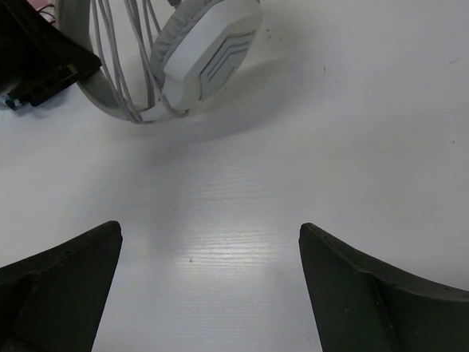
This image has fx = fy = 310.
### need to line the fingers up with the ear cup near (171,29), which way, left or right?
left

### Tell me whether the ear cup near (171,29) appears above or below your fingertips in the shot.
above

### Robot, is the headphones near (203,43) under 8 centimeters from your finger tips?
no

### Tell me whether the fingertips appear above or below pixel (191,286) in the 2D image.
above

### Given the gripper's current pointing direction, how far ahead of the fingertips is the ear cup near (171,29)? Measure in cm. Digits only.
17.7

